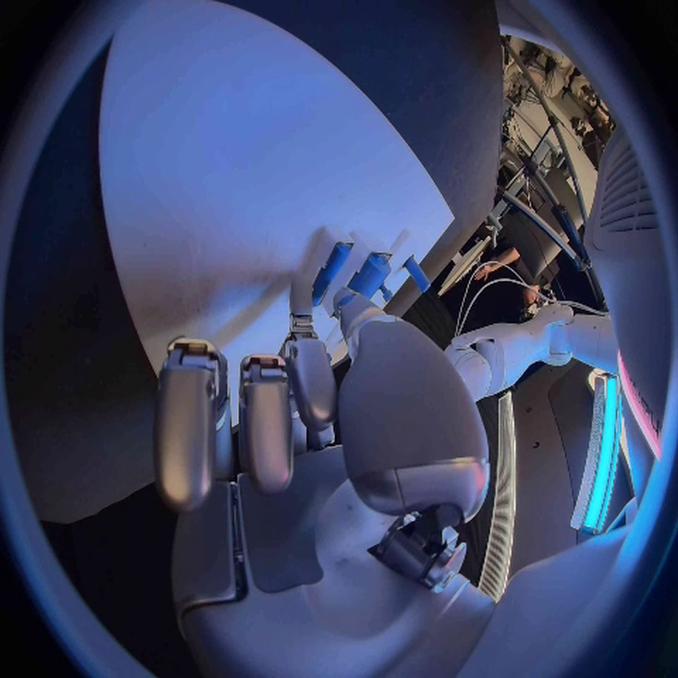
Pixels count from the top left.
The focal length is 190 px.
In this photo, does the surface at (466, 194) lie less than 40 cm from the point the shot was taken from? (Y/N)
Y
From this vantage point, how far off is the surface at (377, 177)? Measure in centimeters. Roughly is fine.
Looks like 11 cm.
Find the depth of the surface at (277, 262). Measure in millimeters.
The surface at (277, 262) sits about 112 mm away.
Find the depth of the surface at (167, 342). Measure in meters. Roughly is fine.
About 0.09 m from the camera.
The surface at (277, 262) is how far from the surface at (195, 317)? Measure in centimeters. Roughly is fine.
6 cm or so.
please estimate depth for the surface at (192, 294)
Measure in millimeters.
The depth is 83 mm.
